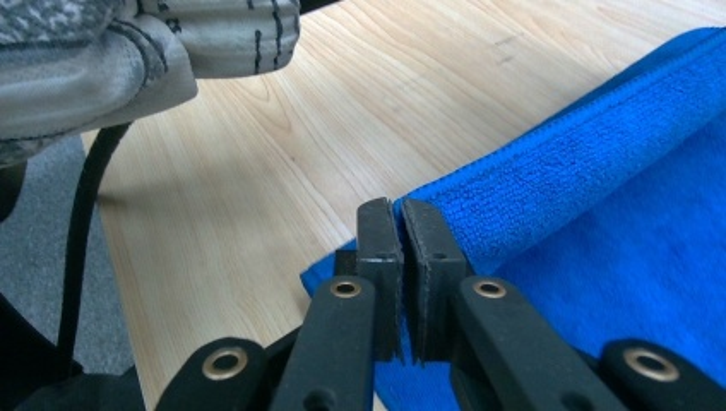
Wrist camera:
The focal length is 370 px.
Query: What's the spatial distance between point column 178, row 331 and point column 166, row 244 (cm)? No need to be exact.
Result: Somewhere around 5 cm.
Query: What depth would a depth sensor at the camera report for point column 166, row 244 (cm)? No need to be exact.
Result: Close to 21 cm.
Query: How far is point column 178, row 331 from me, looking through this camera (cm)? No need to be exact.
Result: It's about 18 cm away.
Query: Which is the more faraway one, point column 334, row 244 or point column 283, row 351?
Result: That would be point column 334, row 244.
